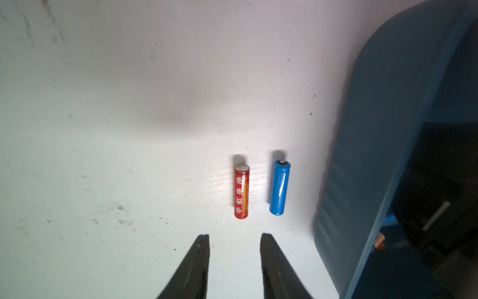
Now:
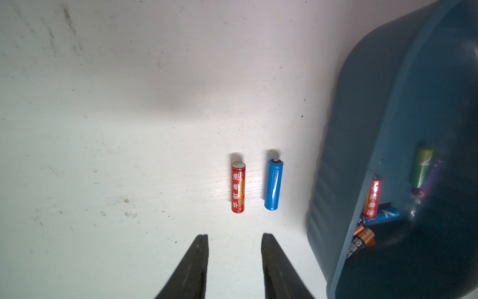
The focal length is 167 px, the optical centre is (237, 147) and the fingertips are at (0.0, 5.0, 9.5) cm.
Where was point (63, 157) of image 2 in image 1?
[48, 161]
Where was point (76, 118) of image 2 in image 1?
[61, 118]
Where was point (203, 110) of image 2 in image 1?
[202, 108]
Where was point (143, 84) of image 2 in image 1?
[135, 80]
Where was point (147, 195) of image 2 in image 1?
[143, 202]
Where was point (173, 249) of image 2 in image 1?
[172, 257]
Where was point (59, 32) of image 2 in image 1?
[36, 19]
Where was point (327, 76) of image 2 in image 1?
[339, 69]
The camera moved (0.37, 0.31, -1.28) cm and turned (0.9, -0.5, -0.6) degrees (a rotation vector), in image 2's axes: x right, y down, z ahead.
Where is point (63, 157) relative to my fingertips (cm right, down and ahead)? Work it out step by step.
Match in image 1: (48, 161)
Lens distortion: small
Corrected for the turn = (48, 161) rotated by (-0.9, 0.5, 0.6) degrees = (51, 162)
Disparity in x = 51 - 63 = -12 px
Pixels from centre = 51 - 237 = -186 px
Depth = (focal length × move right - pixels from centre × move ahead) / disparity = (167 × 0.37 - (-186) × (-1.28)) / (-12) = (61.79 - 238.08) / (-12) = -176.29 / (-12) = 14.7 cm
Right of the camera = (x - centre x) × depth / focal length = (63 - 237) × 14.7 / 167 = -15.3 cm
Down from the camera = (y - centre y) × depth / focal length = (157 - 147) × 14.7 / 167 = 0.9 cm
From the fingertips = (right, down, depth) - fingertips = (-15.3, 0.9, 14.7) - (0.0, 5.0, 9.5) = (-15.3, -4.1, 5.2) cm
Between the fingers? no
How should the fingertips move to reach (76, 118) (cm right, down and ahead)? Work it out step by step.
Match in image 1: (61, 118)
Lens distortion: small, but non-square pixels can throw off triangulation
Depth ≈ 13.3 cm
Right of the camera = (x - centre x) × depth / focal length = (76 - 237) × 13.3 / 167 = -12.8 cm
Down from the camera = (y - centre y) × depth / focal length = (118 - 147) × 13.3 / 167 = -2.3 cm
From the fingertips = (right, down, depth) - fingertips = (-12.8, -2.3, 13.3) - (0.0, 5.0, 9.5) = (-12.8, -7.3, 3.8) cm
Between the fingers? no
